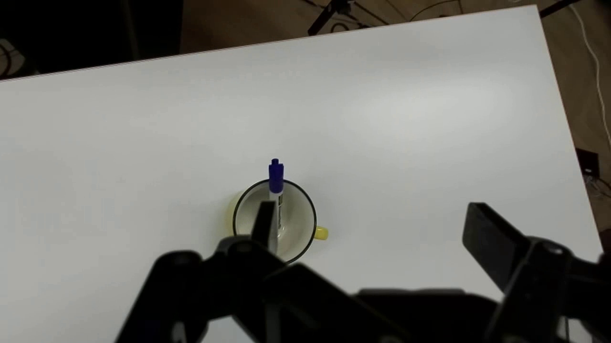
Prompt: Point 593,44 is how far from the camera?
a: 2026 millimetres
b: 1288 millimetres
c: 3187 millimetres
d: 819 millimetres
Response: a

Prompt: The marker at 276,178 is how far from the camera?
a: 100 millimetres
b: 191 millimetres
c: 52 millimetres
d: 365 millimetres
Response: d

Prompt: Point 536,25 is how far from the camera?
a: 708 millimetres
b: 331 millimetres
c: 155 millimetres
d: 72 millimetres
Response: a

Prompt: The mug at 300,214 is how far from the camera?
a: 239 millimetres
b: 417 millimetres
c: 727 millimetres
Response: b

